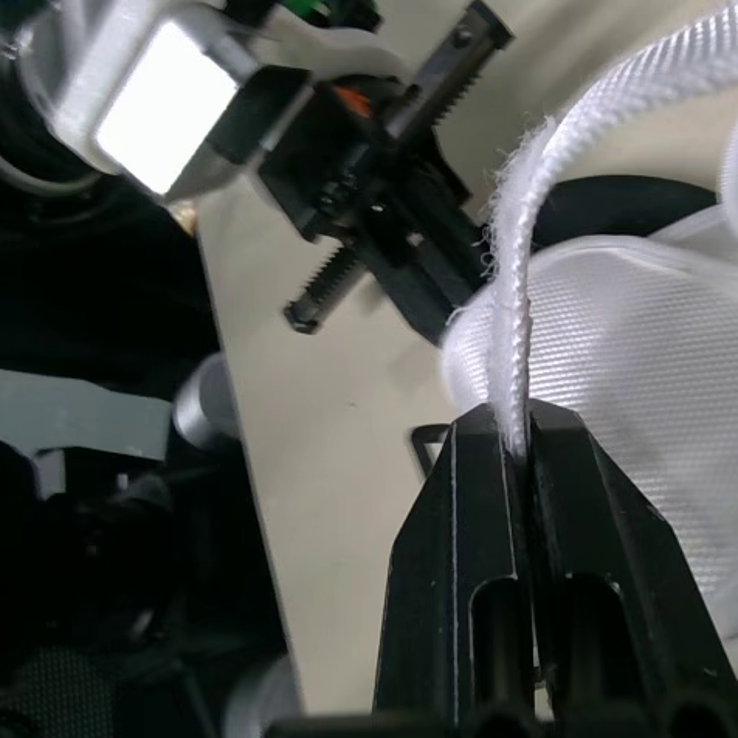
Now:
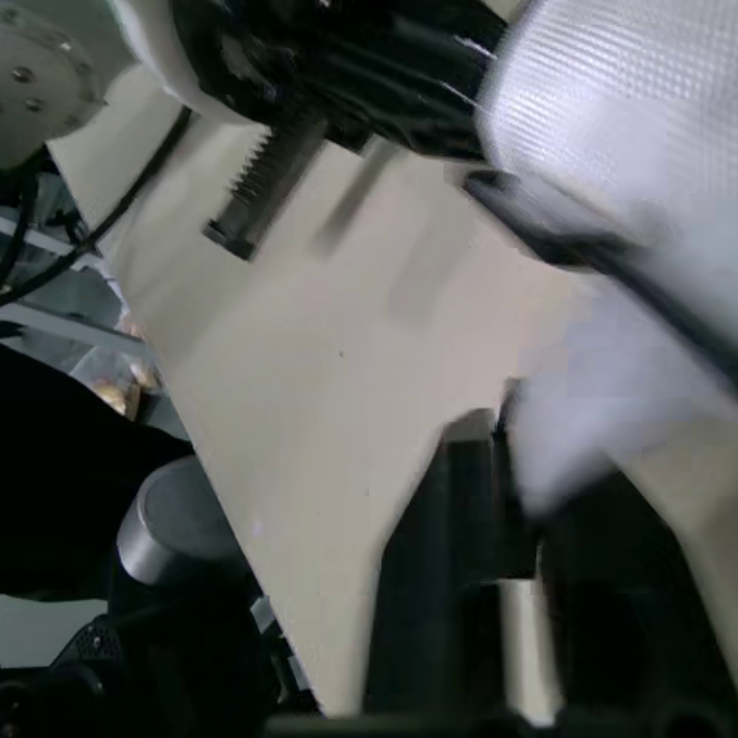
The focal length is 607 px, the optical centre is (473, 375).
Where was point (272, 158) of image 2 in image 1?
[334, 276]
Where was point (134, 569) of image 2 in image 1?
[185, 431]
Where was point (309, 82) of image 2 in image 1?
[361, 255]
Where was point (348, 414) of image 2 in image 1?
[348, 457]
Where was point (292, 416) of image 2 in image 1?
[312, 436]
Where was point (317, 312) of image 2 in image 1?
[346, 363]
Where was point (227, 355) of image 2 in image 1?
[277, 358]
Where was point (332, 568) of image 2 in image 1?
[314, 558]
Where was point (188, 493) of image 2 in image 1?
hidden
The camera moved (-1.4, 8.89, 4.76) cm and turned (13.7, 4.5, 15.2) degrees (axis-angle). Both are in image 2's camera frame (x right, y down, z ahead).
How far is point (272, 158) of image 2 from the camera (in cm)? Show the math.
Same point in image 1: (334, 276)
Lens distortion: small
With the camera's turn undone = (334, 276) rotated by (-13.7, -4.5, -15.2) degrees = (281, 467)
Shift in y = 467 - 158 = 309 px
Pixels from centre = 467 - 375 = 92 px
Depth = (focal length * move down - pixels from centre * move ahead) / shift = (607 * 8.89 - 92 * 4.76) / 309 = (5396.23 - 437.92) / 309 = 4958.31 / 309 = 16.0 cm
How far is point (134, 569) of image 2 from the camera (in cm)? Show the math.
Same point in image 1: (185, 431)
Lens distortion: small
With the camera's turn undone = (185, 431) rotated by (-13.7, -4.5, -15.2) degrees = (150, 679)
Shift in y = 679 - 569 = 110 px
Pixels from centre = 679 - 375 = 304 px
Depth = (focal length * move down - pixels from centre * move ahead) / shift = (607 * 8.89 - 304 * 4.76) / 110 = (5396.23 - 1447.04) / 110 = 3949.19 / 110 = 35.9 cm
